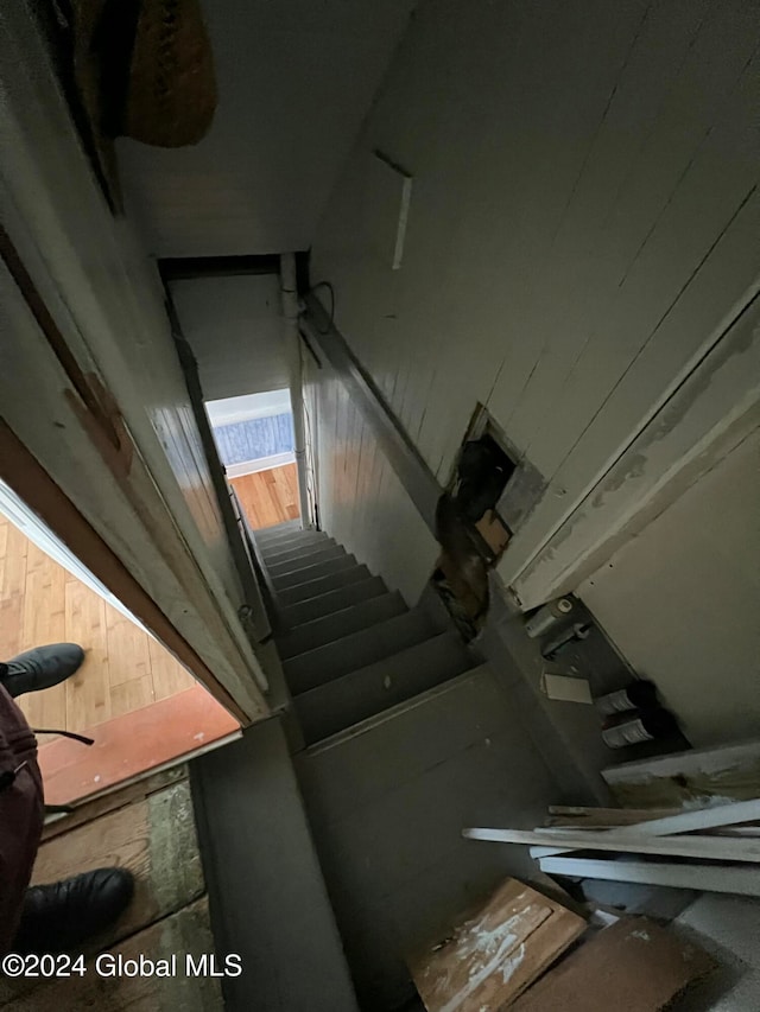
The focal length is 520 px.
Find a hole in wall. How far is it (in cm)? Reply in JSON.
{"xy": [472, 523], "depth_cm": 131.6}
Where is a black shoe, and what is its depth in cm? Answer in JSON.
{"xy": [71, 910], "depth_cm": 89.2}
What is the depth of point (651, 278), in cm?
75.0
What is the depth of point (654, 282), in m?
0.748
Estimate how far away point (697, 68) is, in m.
0.632
